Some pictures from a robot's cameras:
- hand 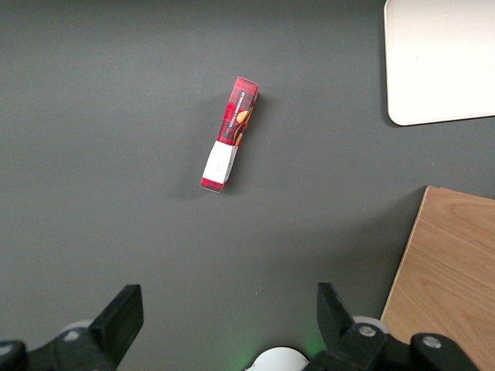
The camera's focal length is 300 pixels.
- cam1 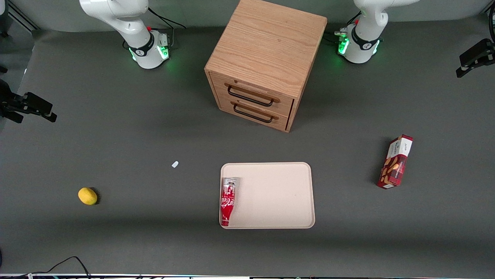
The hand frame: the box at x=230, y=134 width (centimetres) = 4.3
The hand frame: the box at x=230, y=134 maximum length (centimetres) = 21.3
